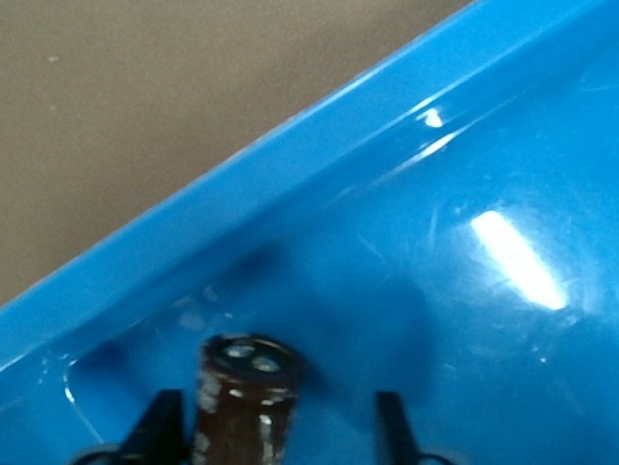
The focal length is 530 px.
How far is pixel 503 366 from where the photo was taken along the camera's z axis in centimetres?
15.3

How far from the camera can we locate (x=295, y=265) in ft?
0.493

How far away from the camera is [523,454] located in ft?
0.519

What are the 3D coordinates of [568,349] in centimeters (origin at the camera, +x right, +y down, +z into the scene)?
(7.5, 3.4, 15.1)

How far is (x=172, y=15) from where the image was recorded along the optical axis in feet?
0.466

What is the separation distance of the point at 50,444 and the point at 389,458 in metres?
0.101

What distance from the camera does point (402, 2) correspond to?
13.7cm

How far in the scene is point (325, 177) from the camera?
118mm

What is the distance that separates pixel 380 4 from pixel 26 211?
118 millimetres

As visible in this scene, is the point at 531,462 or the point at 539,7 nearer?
the point at 539,7

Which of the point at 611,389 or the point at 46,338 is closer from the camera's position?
the point at 46,338

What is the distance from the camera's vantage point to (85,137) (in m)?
0.150

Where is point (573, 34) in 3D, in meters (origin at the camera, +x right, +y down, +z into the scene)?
(0.061, -0.045, 0.119)

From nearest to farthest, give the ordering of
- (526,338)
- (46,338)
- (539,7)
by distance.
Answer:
(539,7) < (46,338) < (526,338)

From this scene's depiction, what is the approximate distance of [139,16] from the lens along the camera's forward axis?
0.468 feet

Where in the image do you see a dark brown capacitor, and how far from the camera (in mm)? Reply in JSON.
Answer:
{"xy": [238, 449], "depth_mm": 127}

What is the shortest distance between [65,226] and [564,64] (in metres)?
0.146

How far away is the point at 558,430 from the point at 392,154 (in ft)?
0.321
